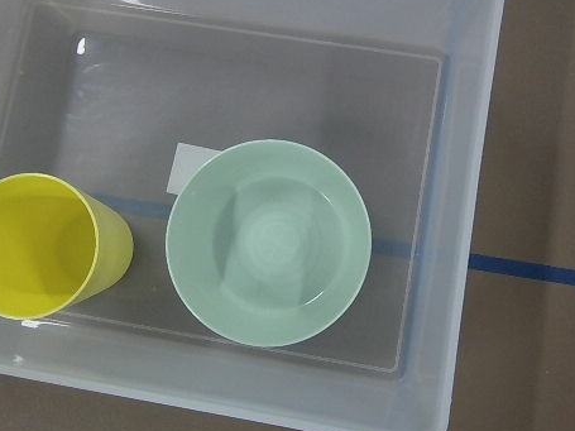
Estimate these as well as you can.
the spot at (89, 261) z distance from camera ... 40.0 centimetres
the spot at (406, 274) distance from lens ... 37.8 centimetres
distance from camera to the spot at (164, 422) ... 38.7 centimetres
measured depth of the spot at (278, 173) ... 37.9 centimetres
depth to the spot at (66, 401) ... 39.6 centimetres
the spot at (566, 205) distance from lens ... 37.0 centimetres
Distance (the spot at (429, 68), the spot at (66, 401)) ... 32.2 centimetres
